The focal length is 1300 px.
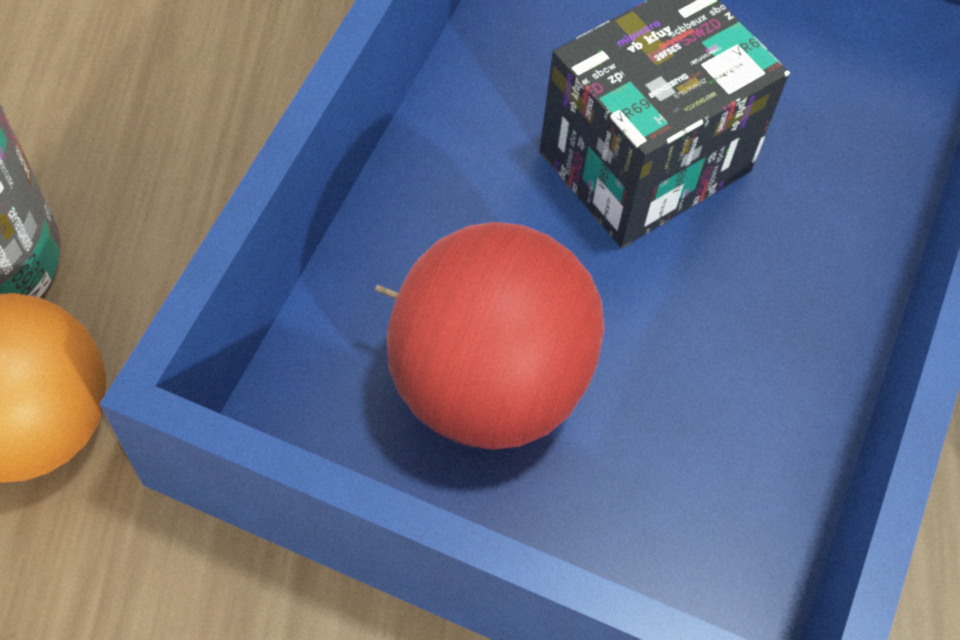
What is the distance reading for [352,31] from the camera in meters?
0.505

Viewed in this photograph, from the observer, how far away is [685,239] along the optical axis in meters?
0.551

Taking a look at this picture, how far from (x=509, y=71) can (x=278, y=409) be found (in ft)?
0.631

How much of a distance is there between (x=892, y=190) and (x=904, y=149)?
0.024 metres

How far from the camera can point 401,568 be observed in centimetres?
44.2

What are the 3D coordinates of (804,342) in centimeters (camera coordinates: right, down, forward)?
(13.2, 0.9, 53.0)

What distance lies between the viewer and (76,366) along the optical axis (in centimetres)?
46.1

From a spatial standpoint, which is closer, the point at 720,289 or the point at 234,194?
the point at 234,194

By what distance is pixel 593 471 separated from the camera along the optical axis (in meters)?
0.500

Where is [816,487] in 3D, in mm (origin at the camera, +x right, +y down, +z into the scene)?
(129, 64, 501)

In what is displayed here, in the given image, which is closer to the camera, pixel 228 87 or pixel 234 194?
pixel 234 194

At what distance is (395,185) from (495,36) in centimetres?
9.4

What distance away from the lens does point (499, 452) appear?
0.502m

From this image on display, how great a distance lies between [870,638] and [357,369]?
219mm

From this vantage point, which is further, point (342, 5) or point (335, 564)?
point (342, 5)

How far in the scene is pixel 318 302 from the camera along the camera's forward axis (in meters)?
0.530

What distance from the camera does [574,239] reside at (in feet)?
1.801
